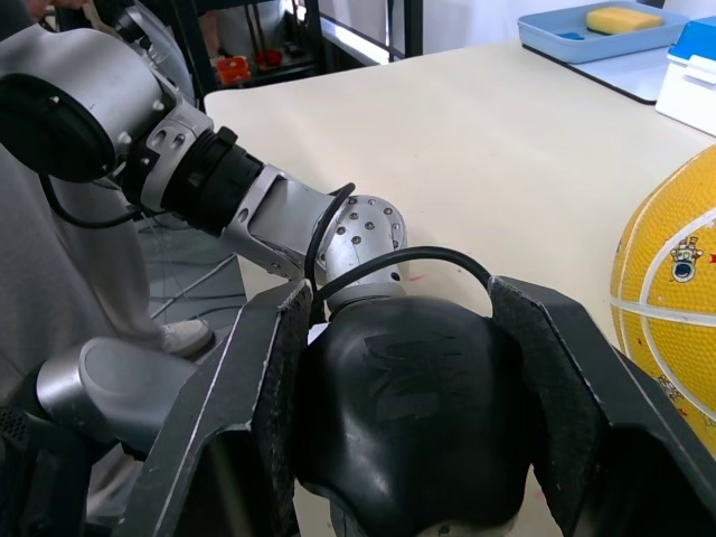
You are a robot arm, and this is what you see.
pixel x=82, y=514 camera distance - 12 inches
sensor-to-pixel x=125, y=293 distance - 35 inches
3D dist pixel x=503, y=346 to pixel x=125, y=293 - 37 inches
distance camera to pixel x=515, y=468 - 3 inches
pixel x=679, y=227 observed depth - 7 inches
